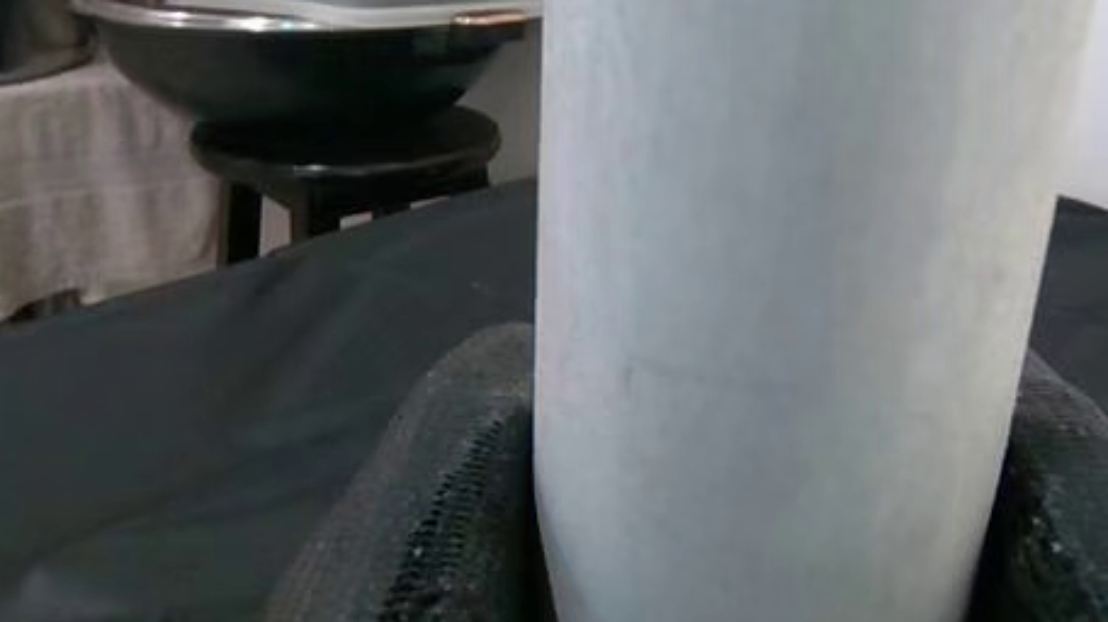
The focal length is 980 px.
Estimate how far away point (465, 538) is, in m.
0.063
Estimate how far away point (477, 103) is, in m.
0.809
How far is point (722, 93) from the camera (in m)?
0.055
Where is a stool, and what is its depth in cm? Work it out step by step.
Position in the image: (326, 176)
Edges: (225, 191), (493, 124)
Apparent span = sqrt((493 - 225)**2 + (191 - 124)**2) = 276 px
Physical span ~ 22.2 cm
Depth = focal length * physical span / apparent span = 980 * 22.2 / 276 = 78.8 cm
